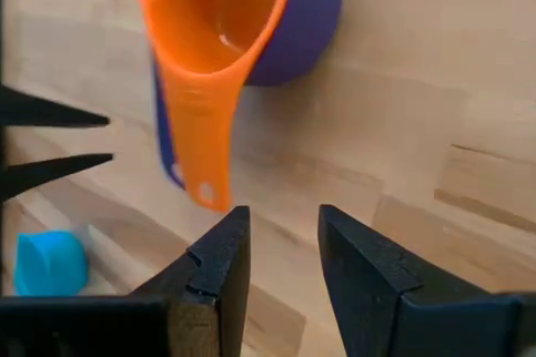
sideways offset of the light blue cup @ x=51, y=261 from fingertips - 19.3 cm left.
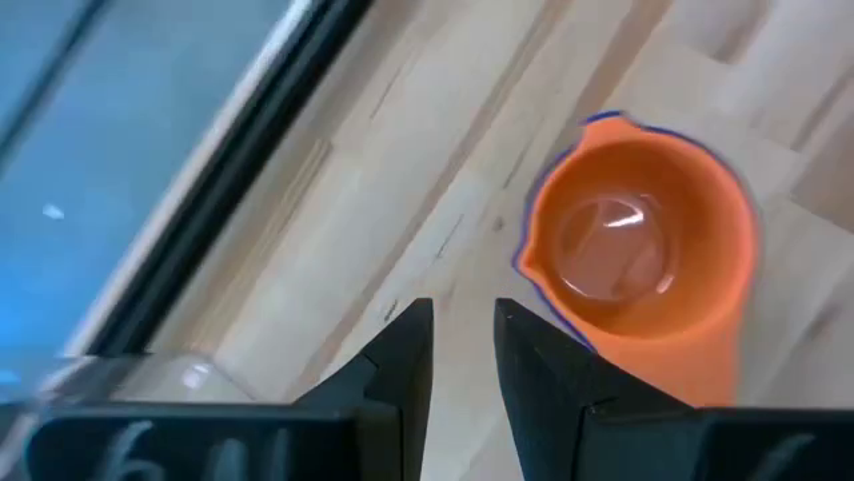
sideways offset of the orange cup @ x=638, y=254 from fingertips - 8.3 cm right.
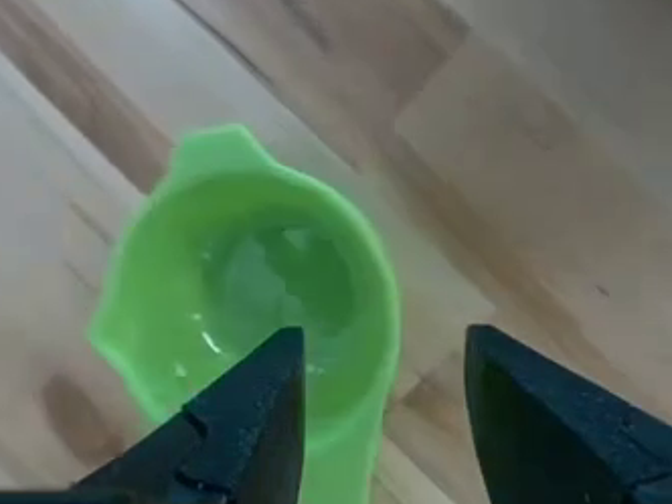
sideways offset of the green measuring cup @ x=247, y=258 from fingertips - 3.1 cm left.
